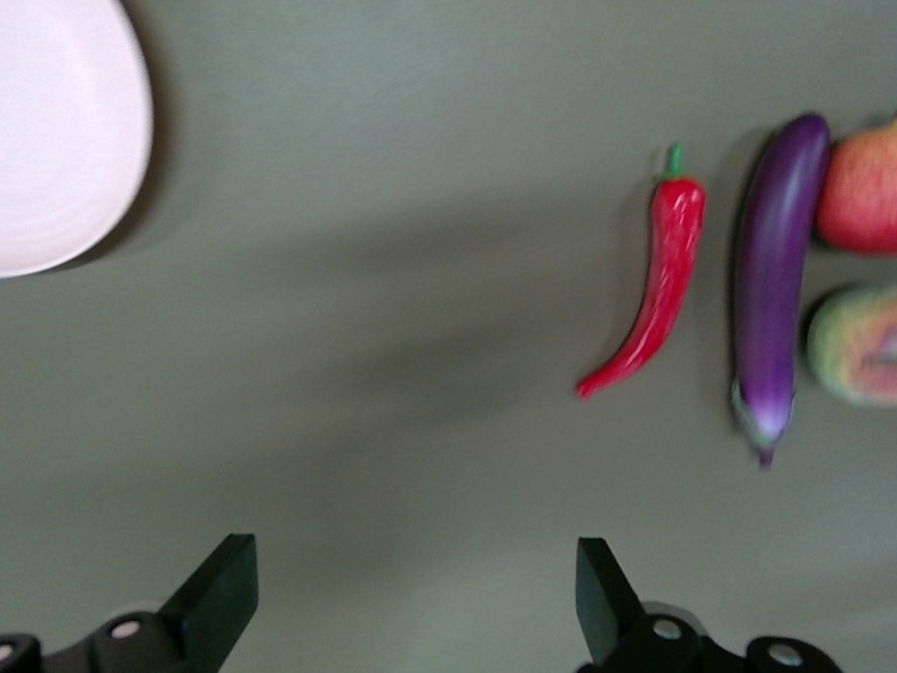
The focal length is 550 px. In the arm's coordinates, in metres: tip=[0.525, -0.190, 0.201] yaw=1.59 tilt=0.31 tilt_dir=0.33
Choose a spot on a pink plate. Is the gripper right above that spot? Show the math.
Pink plate: pixel (76, 101)
Where the gripper would land: (405, 319)
Error right in the picture ≈ -0.168 m
Error up in the picture ≈ 0.133 m
Picture right, in the arm's axes = (cos(yaw), sin(yaw)) = (cos(1.59), sin(1.59)) = (-0.019, 1.000)
Picture up, in the arm's axes = (-sin(yaw), cos(yaw)) = (-1.000, -0.019)
Move = error right · picture right + error up · picture up = -0.168 · (-0.019, 1.000) + 0.133 · (-1.000, -0.019) = (-0.130, -0.171) m
New position = tip + move = (0.525, -0.190) + (-0.130, -0.171) = (0.395, -0.361) m
Length of the move = √((-0.130)² + (-0.171)²) = 0.215 m
Lined up (within 0.02 m)? 0.215 ≥ 0.02, so no
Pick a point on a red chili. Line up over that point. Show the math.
Red chili: pixel (677, 204)
Where the gripper would land: (405, 319)
Error right in the picture ≈ 0.167 m
Error up in the picture ≈ 0.072 m
Picture right, in the arm's axes = (cos(yaw), sin(yaw)) = (cos(1.59), sin(1.59)) = (-0.019, 1.000)
Picture up, in the arm's axes = (-sin(yaw), cos(yaw)) = (-1.000, -0.019)
Move = error right · picture right + error up · picture up = 0.167 · (-0.019, 1.000) + 0.072 · (-1.000, -0.019) = (-0.075, 0.166) m
New position = tip + move = (0.525, -0.190) + (-0.075, 0.166) = (0.450, -0.024) m
Length of the move = √((-0.075)² + 0.166²) = 0.182 m
Lined up before moving (within 0.02 m)? 0.182 ≥ 0.02, so no
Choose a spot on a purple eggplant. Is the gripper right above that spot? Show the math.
Purple eggplant: pixel (786, 185)
Where the gripper would land: (405, 319)
Error right in the picture ≈ 0.226 m
Error up in the picture ≈ 0.083 m
Picture right, in the arm's axes = (cos(yaw), sin(yaw)) = (cos(1.59), sin(1.59)) = (-0.019, 1.000)
Picture up, in the arm's axes = (-sin(yaw), cos(yaw)) = (-1.000, -0.019)
Move = error right · picture right + error up · picture up = 0.226 · (-0.019, 1.000) + 0.083 · (-1.000, -0.019) = (-0.087, 0.224) m
New position = tip + move = (0.525, -0.190) + (-0.087, 0.224) = (0.438, 0.034) m
Length of the move = √((-0.087)² + 0.224²) = 0.240 m
Lined up (within 0.02 m)? 0.240 ≥ 0.02, so no
